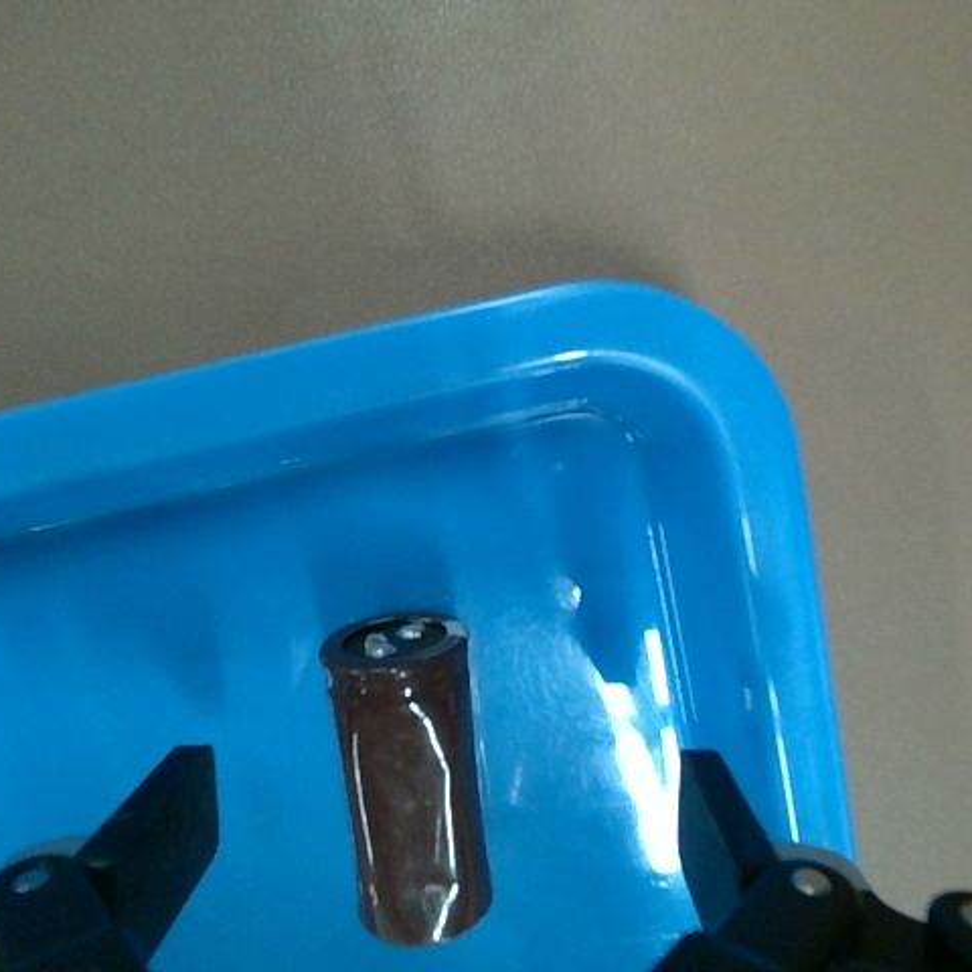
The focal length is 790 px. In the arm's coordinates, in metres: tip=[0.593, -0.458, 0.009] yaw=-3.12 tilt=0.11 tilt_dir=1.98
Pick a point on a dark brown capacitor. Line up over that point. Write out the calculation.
Dark brown capacitor: pixel (410, 800)
Going straight down, the gripper lands at: (447, 791)
Gap right in the picture ≈ -0.007 m
Gap up in the picture ≈ 0.005 m
Picture right, in the arm's axes = (cos(yaw), sin(yaw)) = (cos(-3.12), sin(-3.12)) = (-1.000, -0.022)
Picture up, in the arm's axes = (-sin(yaw), cos(yaw)) = (0.022, -1.000)
Move = gap right × picture right + gap up × picture up = -0.007 × (-1.000, -0.022) + 0.005 × (0.022, -1.000) = (0.007, -0.005) m
Target = tip + move = (0.593, -0.458) + (0.007, -0.005) = (0.600, -0.463) m
Distance to move = √(0.007² + (-0.005)²) = 0.009 m
Lined up already (within 0.02 m)? 0.009 < 0.02, so yes
